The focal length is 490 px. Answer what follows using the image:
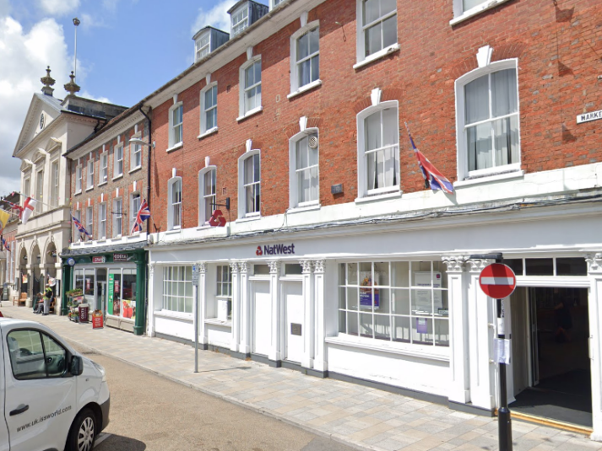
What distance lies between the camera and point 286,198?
13.1 meters

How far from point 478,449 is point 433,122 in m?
5.82

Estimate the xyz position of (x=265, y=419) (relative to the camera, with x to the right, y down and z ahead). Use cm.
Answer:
(-61, 335, 852)

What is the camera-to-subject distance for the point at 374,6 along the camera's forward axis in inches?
446

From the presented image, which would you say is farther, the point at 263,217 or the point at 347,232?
the point at 263,217

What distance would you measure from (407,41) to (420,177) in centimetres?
291

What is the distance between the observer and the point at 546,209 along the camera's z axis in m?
7.66

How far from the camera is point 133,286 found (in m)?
20.5

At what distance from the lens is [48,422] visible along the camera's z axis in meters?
5.58

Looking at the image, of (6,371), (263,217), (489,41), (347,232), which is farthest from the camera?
(263,217)

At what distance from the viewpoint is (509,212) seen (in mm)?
8074

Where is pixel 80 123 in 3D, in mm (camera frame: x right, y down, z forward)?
(-13188, -6112, 29387)

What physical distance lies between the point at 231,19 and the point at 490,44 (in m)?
11.5

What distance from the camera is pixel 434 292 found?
380 inches

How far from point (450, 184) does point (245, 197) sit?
285 inches

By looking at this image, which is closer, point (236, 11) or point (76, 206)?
point (236, 11)

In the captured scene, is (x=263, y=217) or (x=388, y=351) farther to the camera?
(x=263, y=217)

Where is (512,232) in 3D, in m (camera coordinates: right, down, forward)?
(3.50, 0.11, 8.23)

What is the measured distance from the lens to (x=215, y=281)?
52.6 feet

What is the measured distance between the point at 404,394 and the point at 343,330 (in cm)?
228

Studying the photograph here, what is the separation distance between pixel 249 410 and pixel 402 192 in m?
5.20

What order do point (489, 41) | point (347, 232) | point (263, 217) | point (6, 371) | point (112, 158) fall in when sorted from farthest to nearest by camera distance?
point (112, 158)
point (263, 217)
point (347, 232)
point (489, 41)
point (6, 371)

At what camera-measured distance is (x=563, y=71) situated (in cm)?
793
